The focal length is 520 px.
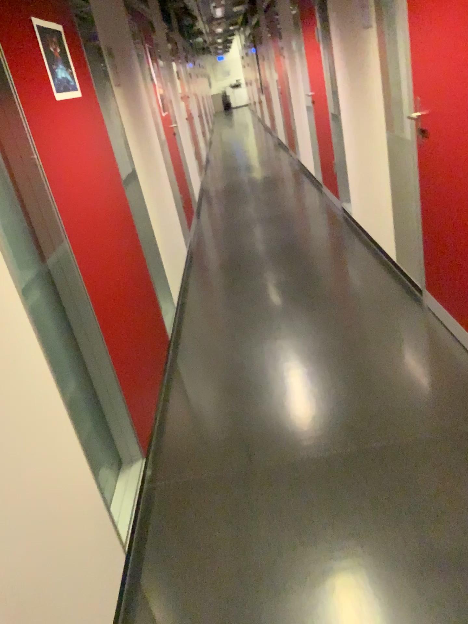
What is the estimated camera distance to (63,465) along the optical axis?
1.39 meters

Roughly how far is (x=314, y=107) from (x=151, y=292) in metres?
2.84

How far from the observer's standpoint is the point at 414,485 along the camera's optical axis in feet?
5.98

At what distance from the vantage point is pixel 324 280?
3633 mm

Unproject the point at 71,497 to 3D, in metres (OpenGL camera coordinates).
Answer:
(-0.43, -0.52, -1.40)

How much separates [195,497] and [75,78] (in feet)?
5.95

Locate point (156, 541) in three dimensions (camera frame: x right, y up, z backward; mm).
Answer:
(-269, -826, -1827)

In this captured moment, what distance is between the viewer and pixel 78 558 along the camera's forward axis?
137 centimetres

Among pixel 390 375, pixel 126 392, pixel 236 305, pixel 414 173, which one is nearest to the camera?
pixel 126 392

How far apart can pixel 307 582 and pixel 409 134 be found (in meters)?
2.06

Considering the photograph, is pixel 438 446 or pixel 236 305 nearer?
pixel 438 446

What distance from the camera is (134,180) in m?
3.14

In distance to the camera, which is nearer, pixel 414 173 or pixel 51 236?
pixel 51 236

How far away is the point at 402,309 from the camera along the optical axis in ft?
9.90

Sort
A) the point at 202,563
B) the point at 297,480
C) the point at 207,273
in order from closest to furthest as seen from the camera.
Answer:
the point at 202,563, the point at 297,480, the point at 207,273

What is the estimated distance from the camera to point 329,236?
453 cm

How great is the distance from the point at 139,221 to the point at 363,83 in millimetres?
1602

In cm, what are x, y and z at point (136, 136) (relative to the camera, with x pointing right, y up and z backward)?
(-66, 115, -355)

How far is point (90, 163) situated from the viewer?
2.25 metres

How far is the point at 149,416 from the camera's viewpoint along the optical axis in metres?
2.37

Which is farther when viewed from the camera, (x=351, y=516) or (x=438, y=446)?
(x=438, y=446)

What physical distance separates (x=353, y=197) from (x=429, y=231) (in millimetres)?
1616

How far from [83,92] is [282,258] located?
224cm
